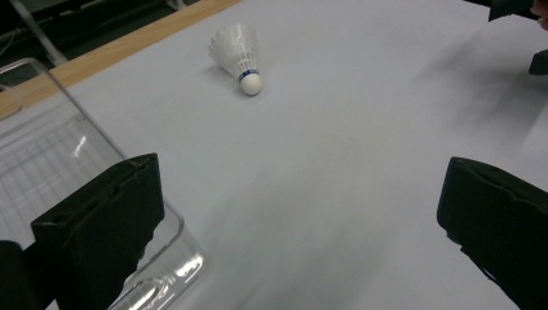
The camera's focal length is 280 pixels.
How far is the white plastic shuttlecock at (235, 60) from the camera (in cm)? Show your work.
Physical span ~ 4.9 cm
Edge pixels: (217, 63), (256, 58)
Apparent span = sqrt((256 - 217)**2 + (63 - 58)**2) = 39 px
Distance = focal length * physical span / apparent span = 280 * 4.9 / 39 = 35.2 cm
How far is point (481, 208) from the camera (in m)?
0.072
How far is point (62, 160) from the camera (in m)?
0.286
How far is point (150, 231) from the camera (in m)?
0.081
